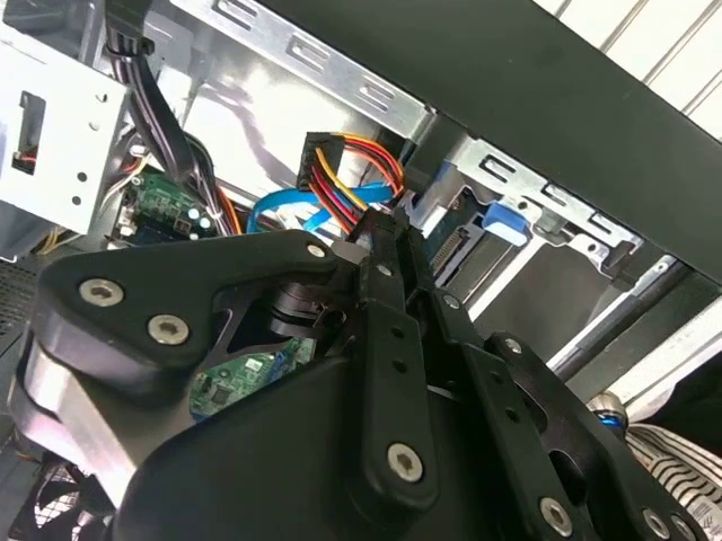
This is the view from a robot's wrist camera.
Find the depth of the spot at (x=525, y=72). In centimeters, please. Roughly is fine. Approximately 13 cm.
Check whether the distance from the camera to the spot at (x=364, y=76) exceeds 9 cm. Yes.
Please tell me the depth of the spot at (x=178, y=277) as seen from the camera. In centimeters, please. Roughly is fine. Approximately 8 cm.
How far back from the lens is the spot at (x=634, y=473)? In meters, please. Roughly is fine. Approximately 0.09 m.
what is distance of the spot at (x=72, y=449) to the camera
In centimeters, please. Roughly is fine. Approximately 7 cm.
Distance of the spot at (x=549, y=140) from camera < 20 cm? Yes.
